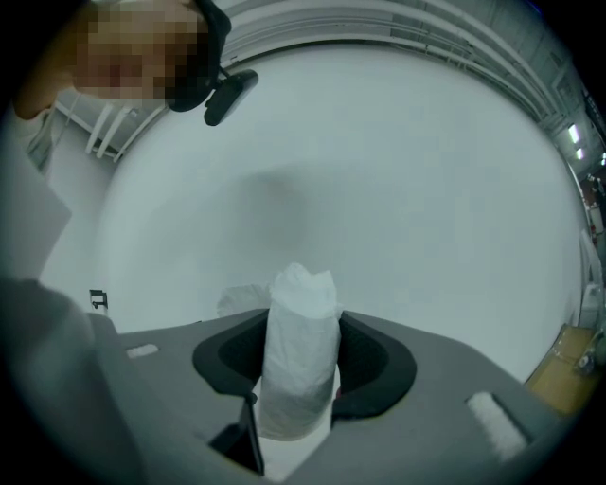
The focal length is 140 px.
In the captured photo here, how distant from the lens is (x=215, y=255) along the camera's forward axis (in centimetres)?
26.1

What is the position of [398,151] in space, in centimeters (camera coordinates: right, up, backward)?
(20.3, 19.3, -24.8)

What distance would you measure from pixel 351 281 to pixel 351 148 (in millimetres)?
267

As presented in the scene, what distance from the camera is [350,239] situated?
22.8 cm

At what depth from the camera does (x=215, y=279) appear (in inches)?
9.86

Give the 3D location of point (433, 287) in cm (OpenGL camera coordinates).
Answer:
(21.6, -8.0, -18.6)

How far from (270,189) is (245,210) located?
64 mm

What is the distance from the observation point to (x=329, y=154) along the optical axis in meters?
0.270

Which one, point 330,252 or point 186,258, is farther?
point 186,258

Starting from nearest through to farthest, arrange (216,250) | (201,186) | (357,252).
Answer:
(357,252) → (216,250) → (201,186)

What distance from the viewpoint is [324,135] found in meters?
0.284

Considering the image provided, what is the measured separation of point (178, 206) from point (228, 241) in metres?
0.225

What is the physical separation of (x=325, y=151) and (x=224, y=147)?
288 mm

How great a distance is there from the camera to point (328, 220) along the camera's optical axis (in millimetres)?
241

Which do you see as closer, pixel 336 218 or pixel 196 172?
pixel 336 218

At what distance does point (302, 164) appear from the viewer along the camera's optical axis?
27.4cm

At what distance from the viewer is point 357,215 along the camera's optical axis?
0.234 m
